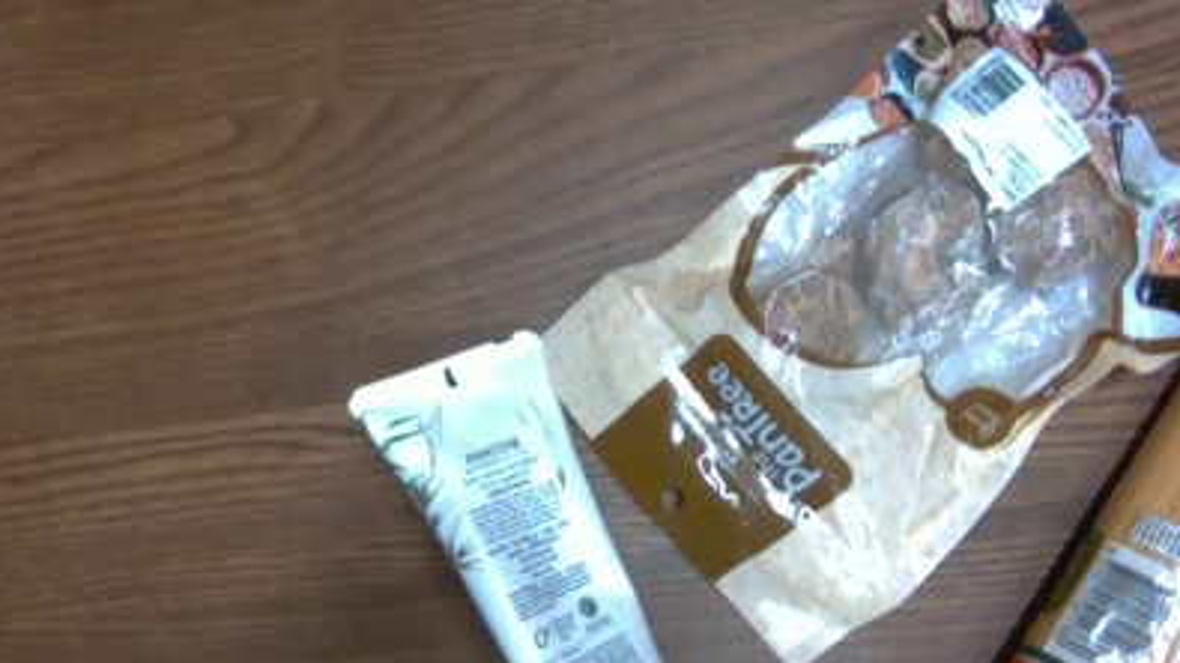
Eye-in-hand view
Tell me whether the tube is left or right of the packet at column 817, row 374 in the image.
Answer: left
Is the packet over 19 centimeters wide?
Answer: nope
